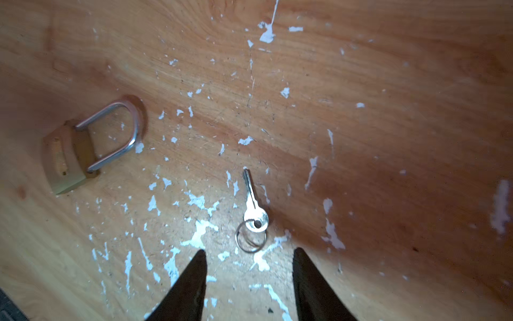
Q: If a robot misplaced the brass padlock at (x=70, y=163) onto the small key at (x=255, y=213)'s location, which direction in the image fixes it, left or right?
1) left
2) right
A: 1
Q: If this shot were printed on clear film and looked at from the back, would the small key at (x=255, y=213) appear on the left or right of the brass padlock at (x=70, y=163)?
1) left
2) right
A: 1
